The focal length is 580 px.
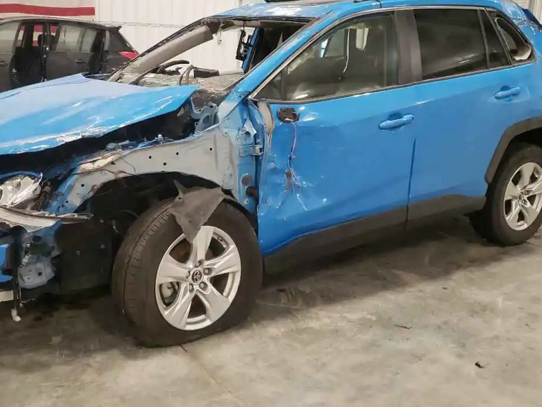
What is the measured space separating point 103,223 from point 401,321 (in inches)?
63.5

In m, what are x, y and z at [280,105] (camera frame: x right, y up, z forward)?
(0.04, 0.47, 2.75)

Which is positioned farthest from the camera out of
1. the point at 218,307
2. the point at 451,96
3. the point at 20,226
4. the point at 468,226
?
the point at 468,226

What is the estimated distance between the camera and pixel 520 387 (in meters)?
2.57

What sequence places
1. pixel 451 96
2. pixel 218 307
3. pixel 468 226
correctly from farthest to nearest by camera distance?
pixel 468 226, pixel 451 96, pixel 218 307

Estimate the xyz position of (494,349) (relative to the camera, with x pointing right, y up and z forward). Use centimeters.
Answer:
(107, -70, 286)

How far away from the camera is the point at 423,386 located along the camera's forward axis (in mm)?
2548

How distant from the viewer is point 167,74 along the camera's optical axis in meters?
3.69

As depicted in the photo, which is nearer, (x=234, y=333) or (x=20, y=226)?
(x=20, y=226)

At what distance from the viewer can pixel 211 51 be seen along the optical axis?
11196 mm

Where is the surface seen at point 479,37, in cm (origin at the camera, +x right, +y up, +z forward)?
(128, 102, 357)

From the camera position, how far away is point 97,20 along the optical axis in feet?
33.3

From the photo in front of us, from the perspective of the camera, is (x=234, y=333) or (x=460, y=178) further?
(x=460, y=178)

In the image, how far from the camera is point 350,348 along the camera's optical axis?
2.81 metres

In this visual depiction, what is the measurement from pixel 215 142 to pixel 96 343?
3.63 ft

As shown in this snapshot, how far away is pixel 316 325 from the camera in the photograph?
9.88 ft

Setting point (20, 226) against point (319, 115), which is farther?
point (319, 115)

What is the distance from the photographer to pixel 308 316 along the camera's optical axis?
10.2 feet

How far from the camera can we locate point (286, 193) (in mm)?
2822

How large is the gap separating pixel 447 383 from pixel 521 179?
1909mm

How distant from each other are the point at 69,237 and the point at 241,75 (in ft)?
4.13

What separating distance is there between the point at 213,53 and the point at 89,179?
9.40 meters

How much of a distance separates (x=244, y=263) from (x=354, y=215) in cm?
70
